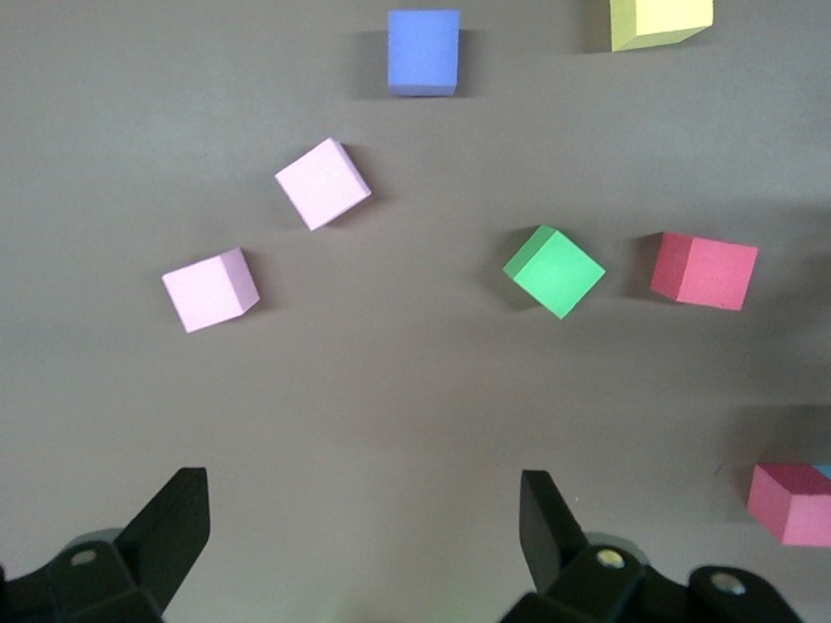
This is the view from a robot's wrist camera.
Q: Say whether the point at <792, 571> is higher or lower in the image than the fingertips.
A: The point at <792, 571> is lower in the image.
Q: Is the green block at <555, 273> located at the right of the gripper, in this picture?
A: yes
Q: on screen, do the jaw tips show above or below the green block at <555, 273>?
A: In the 2D image, the jaw tips are below the green block at <555, 273>.
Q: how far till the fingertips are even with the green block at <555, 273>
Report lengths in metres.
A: The green block at <555, 273>: 0.334 m.
